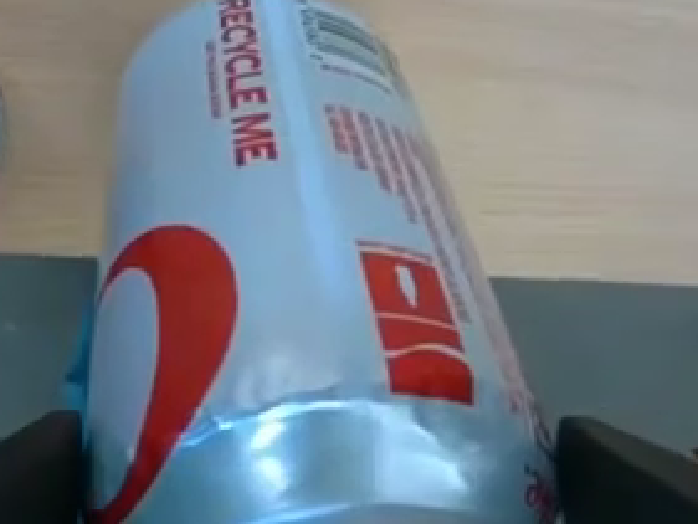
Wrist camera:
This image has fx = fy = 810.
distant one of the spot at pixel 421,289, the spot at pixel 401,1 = The spot at pixel 401,1.
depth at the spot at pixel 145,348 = 10.0 cm.
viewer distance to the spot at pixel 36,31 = 16.5 cm.
